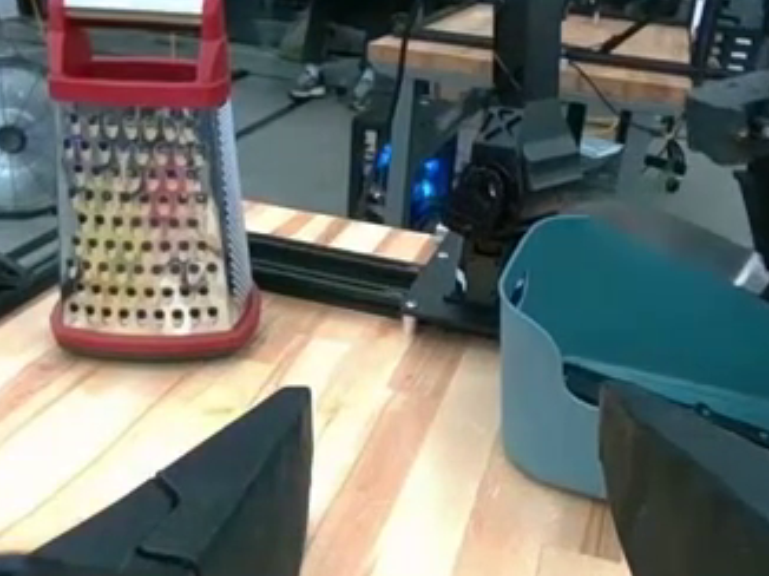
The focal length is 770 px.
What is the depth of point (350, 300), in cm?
67.1
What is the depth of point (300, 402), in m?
0.100
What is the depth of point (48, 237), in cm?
266.6
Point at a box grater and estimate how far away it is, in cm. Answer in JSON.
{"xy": [159, 289], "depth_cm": 55.4}
